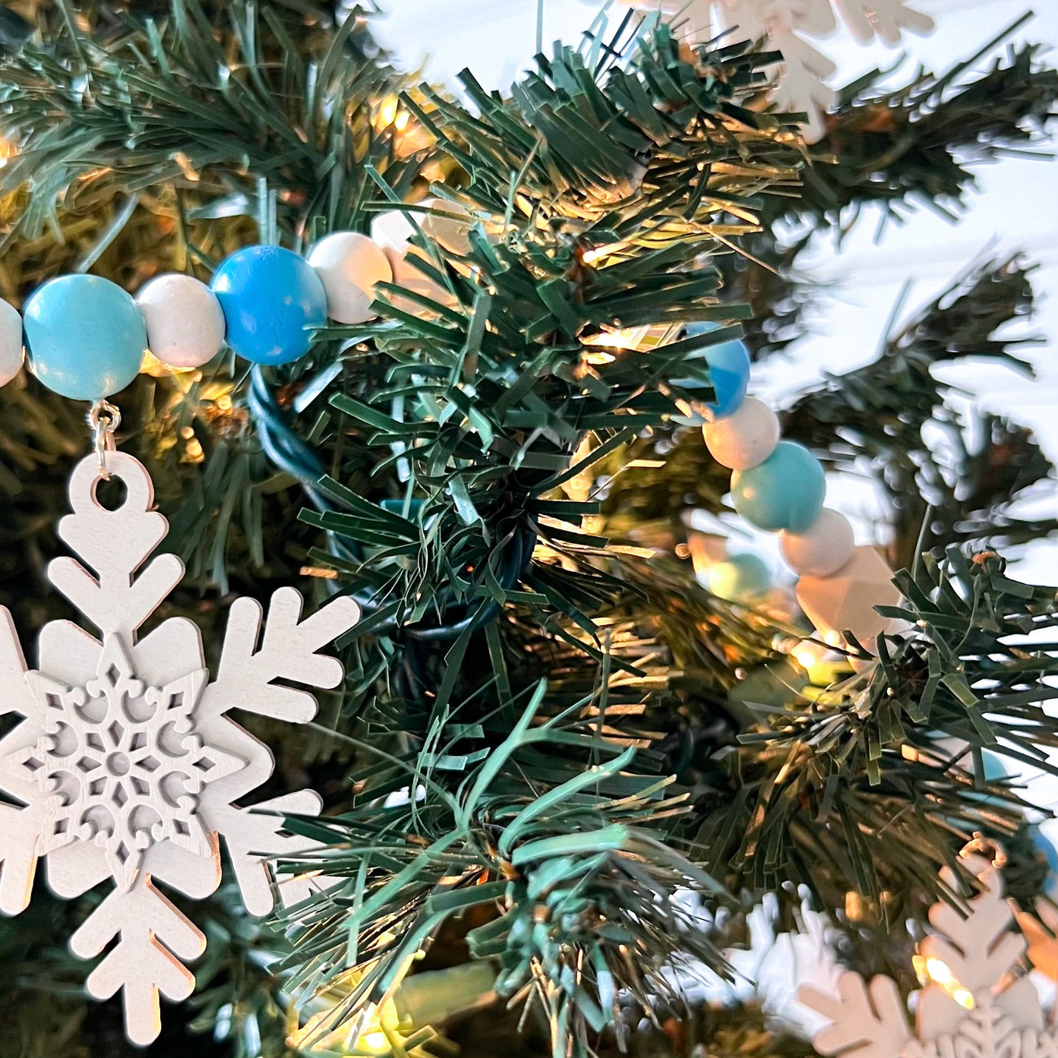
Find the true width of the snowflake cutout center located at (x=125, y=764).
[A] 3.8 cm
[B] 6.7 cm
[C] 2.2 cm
[A] 3.8 cm
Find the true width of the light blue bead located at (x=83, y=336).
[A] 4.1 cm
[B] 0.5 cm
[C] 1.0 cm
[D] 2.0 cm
[D] 2.0 cm
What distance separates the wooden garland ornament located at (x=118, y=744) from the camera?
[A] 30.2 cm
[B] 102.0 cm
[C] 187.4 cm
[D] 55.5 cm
[A] 30.2 cm
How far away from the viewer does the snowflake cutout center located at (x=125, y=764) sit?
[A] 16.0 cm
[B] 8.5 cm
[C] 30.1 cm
[C] 30.1 cm
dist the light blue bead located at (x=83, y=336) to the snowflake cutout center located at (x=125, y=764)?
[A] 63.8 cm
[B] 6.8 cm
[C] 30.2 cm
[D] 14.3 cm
[B] 6.8 cm
